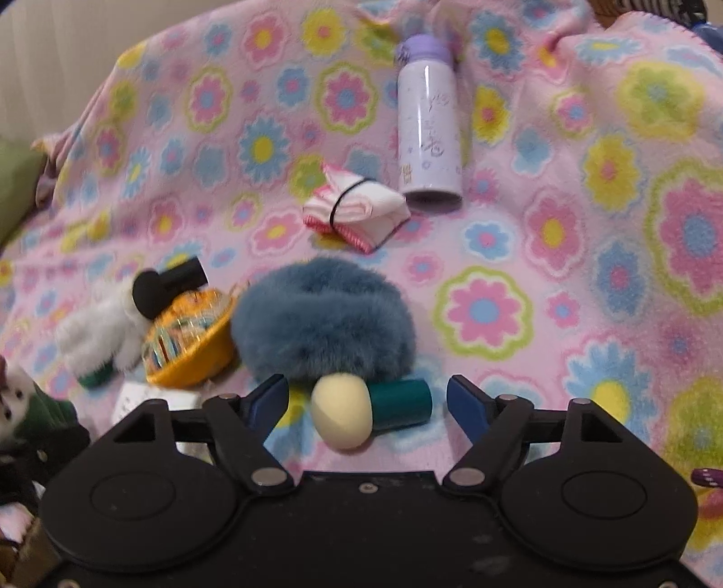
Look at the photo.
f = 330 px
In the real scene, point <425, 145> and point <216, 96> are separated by 25 centimetres, point to point.
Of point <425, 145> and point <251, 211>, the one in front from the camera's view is point <425, 145>.
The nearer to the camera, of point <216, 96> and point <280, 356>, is point <280, 356>.
